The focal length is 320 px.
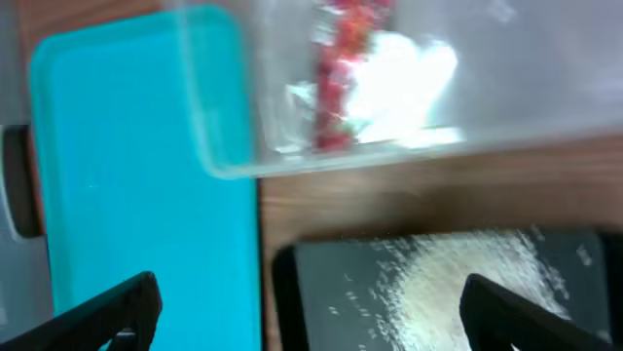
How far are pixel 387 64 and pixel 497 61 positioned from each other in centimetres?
9.1

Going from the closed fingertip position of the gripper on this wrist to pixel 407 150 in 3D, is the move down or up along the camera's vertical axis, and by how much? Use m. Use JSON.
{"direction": "up", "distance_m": 0.056}

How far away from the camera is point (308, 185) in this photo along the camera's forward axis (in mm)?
310

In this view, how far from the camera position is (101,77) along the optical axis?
0.38m

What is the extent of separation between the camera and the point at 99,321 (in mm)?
69

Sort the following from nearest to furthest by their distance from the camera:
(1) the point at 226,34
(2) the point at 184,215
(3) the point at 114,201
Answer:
(1) the point at 226,34 < (2) the point at 184,215 < (3) the point at 114,201

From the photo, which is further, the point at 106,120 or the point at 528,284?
the point at 106,120

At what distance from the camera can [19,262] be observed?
40.3 cm

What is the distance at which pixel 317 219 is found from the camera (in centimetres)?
31.0

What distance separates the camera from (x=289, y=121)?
30.4 centimetres

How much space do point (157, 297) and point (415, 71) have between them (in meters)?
0.22

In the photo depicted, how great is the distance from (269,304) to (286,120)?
0.19 meters

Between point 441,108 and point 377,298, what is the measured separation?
180 millimetres

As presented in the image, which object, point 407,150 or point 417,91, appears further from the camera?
point 407,150

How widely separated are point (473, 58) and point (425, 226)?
0.14 m

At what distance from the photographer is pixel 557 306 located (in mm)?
248

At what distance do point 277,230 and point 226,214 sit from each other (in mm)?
60

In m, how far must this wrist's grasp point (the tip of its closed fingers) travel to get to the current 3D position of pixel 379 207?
0.21

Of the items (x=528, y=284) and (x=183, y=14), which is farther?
(x=183, y=14)

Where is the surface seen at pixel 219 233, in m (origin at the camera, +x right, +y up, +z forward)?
(-0.097, -0.064, 0.344)

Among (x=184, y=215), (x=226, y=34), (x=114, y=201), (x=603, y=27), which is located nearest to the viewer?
(x=603, y=27)

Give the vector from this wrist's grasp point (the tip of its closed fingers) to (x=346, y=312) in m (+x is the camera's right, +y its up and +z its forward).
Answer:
(0.037, -0.099, 0.211)

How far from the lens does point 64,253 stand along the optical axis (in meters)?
0.42

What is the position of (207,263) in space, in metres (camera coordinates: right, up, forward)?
(-0.113, -0.100, 0.353)

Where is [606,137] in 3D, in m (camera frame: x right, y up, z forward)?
(0.222, 0.027, 0.233)

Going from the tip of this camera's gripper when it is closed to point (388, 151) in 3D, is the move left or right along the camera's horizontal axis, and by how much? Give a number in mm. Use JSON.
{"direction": "right", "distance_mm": 72}

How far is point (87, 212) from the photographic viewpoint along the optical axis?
0.40 m
